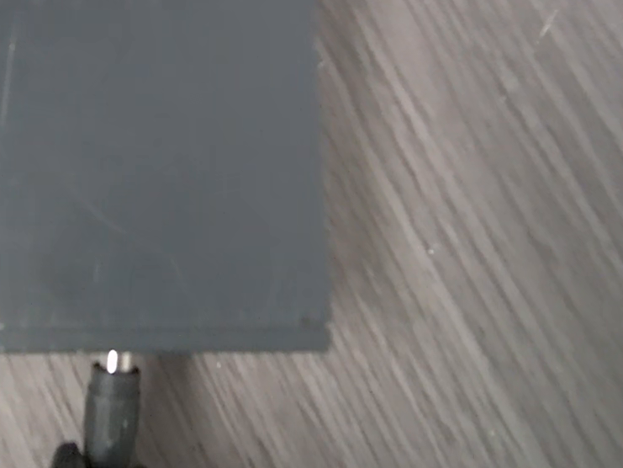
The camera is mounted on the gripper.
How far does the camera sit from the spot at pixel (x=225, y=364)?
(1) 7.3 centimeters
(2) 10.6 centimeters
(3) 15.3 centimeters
2
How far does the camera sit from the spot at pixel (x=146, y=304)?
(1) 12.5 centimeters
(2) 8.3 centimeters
2
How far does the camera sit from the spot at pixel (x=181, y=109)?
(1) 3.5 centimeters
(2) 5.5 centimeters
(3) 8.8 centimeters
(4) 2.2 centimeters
3
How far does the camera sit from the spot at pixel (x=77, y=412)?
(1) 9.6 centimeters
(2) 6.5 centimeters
1
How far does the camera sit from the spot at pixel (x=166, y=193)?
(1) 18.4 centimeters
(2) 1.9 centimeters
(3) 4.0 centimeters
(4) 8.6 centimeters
4
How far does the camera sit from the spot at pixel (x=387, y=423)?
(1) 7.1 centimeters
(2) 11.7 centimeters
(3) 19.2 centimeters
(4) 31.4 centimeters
2
